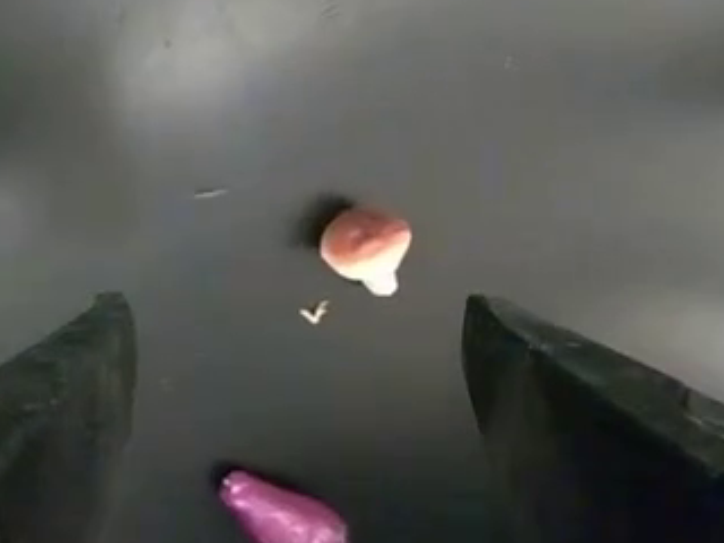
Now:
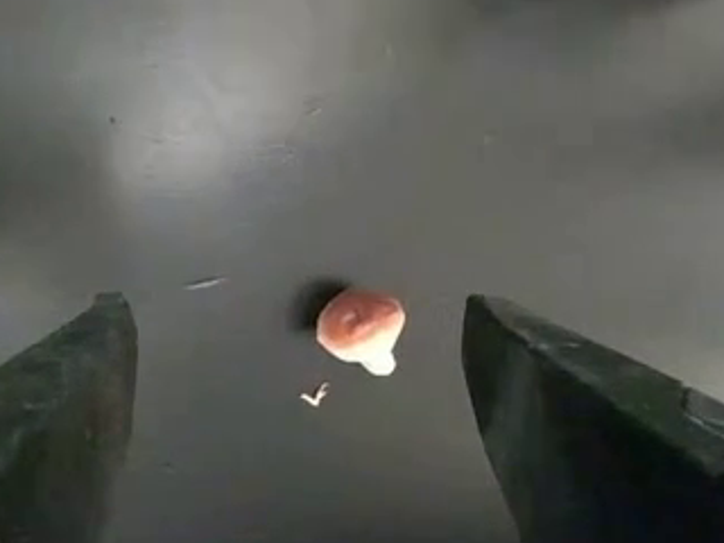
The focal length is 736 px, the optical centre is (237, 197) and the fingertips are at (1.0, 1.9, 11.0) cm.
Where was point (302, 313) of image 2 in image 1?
[307, 227]
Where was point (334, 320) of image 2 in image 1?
[339, 237]
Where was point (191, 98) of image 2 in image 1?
[202, 0]
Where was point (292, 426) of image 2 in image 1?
[290, 344]
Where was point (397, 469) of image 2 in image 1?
[389, 388]
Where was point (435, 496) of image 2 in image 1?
[423, 416]
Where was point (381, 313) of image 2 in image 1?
[387, 232]
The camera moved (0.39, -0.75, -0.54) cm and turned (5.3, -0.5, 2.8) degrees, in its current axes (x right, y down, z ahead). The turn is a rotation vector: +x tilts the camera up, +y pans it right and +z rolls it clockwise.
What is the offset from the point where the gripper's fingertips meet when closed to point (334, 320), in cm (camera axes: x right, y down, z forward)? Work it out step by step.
Same point in image 1: (339, 237)
Lens distortion: small, but the point shifts too little to triangulate reliably
Depth by eye: about 25.4 cm
Right of the camera = (x - centre x) * depth / focal length = (334 - 237) * 25.4 / 736 = 3.3 cm
Down from the camera = (y - centre y) * depth / focal length = (320 - 197) * 25.4 / 736 = 4.2 cm
From the fingertips = (right, down, depth) - fingertips = (3.3, 4.2, 25.4) - (1.0, 1.9, 11.0) = (2.3, 2.3, 14.4) cm
Between the fingers? no
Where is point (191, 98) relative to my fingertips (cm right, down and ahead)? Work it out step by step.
Same point in image 1: (202, 0)
Lens distortion: small
With the camera's turn undone = (202, 0) rotated by (-5.3, 0.5, -2.8) degrees = (201, 73)
Parallax in y = 73 - 98 = -25 px
Pixels from centre = 73 - 197 = -124 px
Depth = (focal length * move down - pixels from centre * move ahead) / parallax = (736 * (-0.75) - (-124) * (-0.54)) / (-25) = (-552 - 66.96) / (-25) = -618.96 / (-25) = 24.8 cm
Right of the camera = (x - centre x) * depth / focal length = (191 - 237) * 24.8 / 736 = -1.6 cm
Down from the camera = (y - centre y) * depth / focal length = (98 - 197) * 24.8 / 736 = -3.3 cm
From the fingertips = (right, down, depth) - fingertips = (-1.6, -3.3, 24.8) - (1.0, 1.9, 11.0) = (-2.6, -5.2, 13.8) cm
Between the fingers? no
